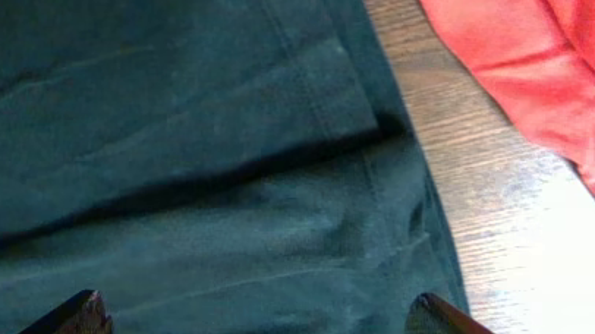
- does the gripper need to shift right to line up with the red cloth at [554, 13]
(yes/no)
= yes
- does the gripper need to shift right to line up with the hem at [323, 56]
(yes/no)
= yes
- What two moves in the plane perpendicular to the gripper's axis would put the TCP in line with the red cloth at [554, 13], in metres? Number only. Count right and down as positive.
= (0.106, -0.043)
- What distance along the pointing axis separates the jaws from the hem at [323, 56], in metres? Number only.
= 0.136
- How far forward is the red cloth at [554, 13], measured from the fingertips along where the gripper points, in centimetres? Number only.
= 10.2
